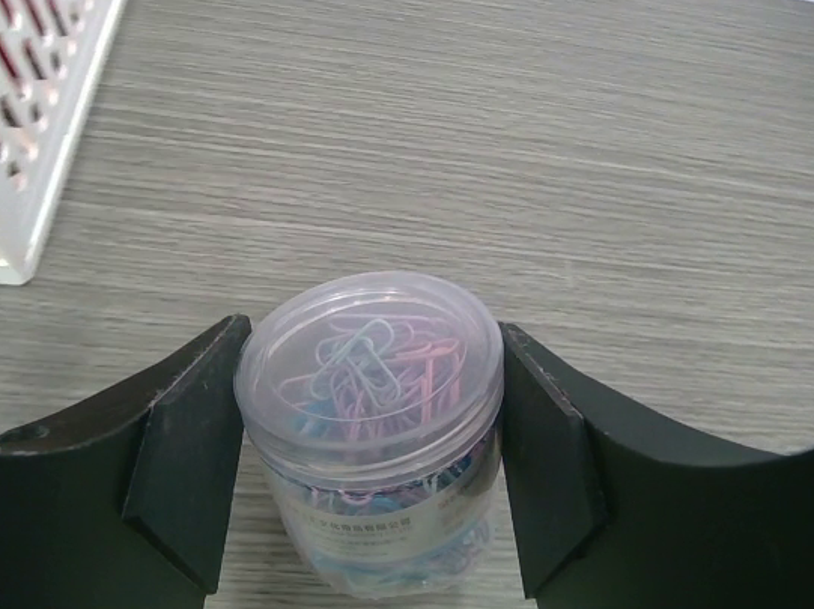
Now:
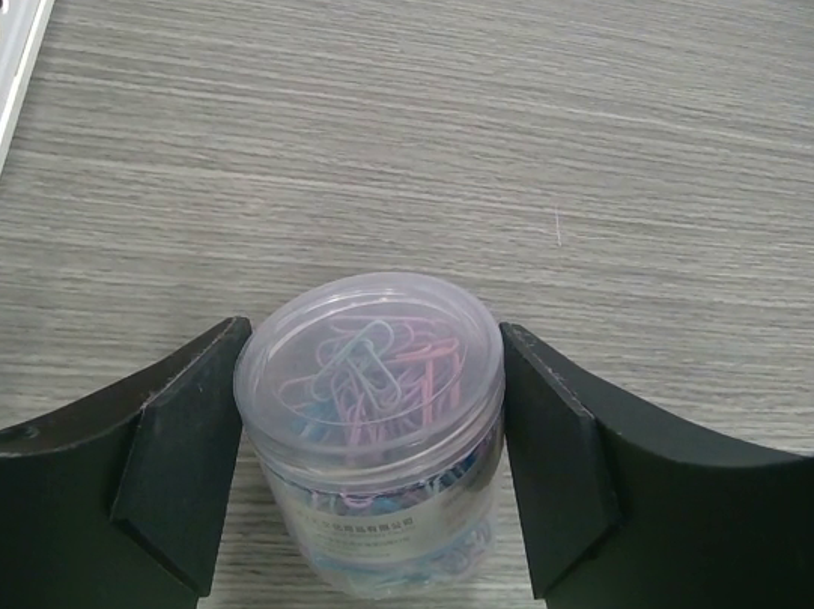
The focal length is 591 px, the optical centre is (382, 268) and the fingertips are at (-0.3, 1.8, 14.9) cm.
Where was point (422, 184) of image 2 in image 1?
[439, 231]
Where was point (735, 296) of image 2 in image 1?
[743, 338]
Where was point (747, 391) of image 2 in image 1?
[758, 431]
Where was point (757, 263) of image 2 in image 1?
[763, 306]
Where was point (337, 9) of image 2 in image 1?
[359, 70]
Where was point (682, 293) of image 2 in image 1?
[691, 335]
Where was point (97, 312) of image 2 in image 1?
[136, 350]
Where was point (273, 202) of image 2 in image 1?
[299, 248]
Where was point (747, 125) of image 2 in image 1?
[749, 174]
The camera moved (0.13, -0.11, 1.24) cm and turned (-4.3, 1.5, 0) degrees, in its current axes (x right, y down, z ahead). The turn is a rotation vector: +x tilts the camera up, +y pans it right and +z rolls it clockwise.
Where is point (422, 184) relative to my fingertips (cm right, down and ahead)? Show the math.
Match in image 1: (439, 231)
Lens distortion: small
Corrected for the turn = (439, 231) rotated by (4.3, -1.5, 0) degrees = (424, 186)
Shift in x = 424 − 422 = 2 px, too small to triangulate
Depth by eye ≈ 21.8 cm
Right of the camera = (x − centre x) × depth / focal length = (422 − 382) × 21.8 / 591 = 1.5 cm
Down from the camera = (y − centre y) × depth / focal length = (184 − 268) × 21.8 / 591 = -3.1 cm
From the fingertips = (right, down, depth) − fingertips = (1.5, -3.1, 21.8) − (-0.3, 1.8, 14.9) = (1.8, -4.9, 6.9) cm
Would the fingertips close on that exact spot? no
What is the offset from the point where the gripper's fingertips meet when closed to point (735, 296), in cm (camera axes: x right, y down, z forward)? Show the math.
Match in image 1: (743, 338)
Lens distortion: small
Corrected for the turn = (743, 338) rotated by (4.3, -1.5, 0) degrees = (720, 293)
Shift in x = 720 − 735 = -15 px
Pixels from centre = 720 − 382 = 338 px
Depth = (focal length × move right − pixels from centre × move ahead) / shift = (591 × 0.13 − 338 × 1.24) / (-15) = (76.83 − 419.12) / (-15) = -342.29 / (-15) = 22.8 cm
Right of the camera = (x − centre x) × depth / focal length = (735 − 382) × 22.8 / 591 = 13.6 cm
Down from the camera = (y − centre y) × depth / focal length = (296 − 268) × 22.8 / 591 = 1.1 cm
From the fingertips = (right, down, depth) − fingertips = (13.6, 1.1, 22.8) − (-0.3, 1.8, 14.9) = (13.9, -0.7, 7.9) cm
Would the fingertips close on that exact spot? no
